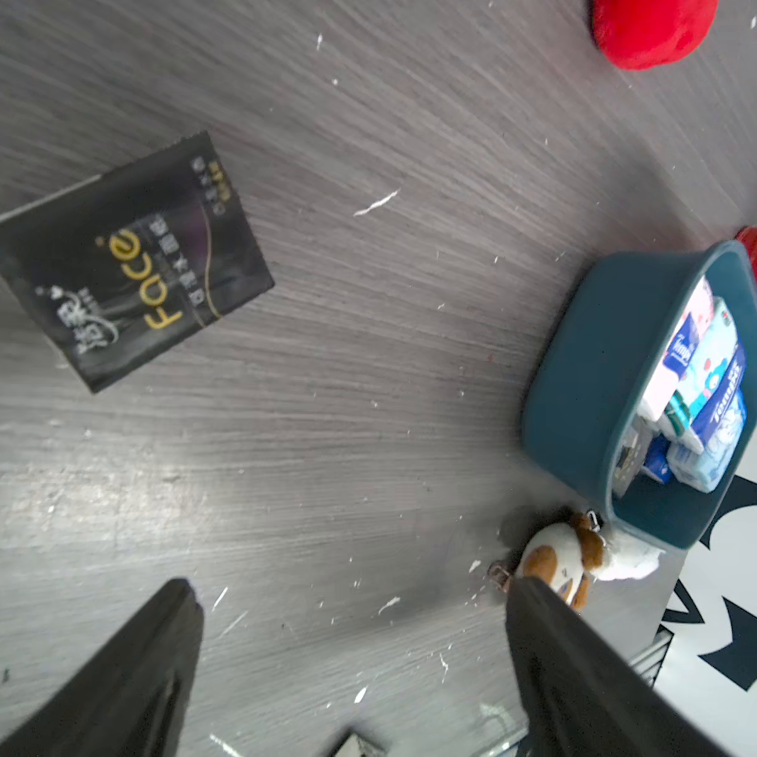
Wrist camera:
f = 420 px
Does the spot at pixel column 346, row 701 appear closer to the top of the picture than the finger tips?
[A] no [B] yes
[A] no
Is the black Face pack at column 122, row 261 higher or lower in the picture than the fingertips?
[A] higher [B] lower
[A] higher
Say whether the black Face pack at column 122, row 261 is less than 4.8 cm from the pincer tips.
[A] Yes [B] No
[B] No
